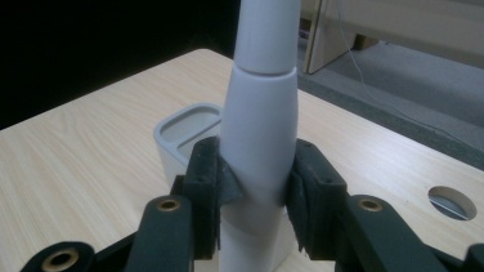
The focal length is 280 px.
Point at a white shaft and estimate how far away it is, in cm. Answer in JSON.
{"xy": [259, 114], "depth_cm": 7.8}
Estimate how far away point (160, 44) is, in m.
1.138
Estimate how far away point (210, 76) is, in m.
0.557
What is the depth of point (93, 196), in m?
0.347
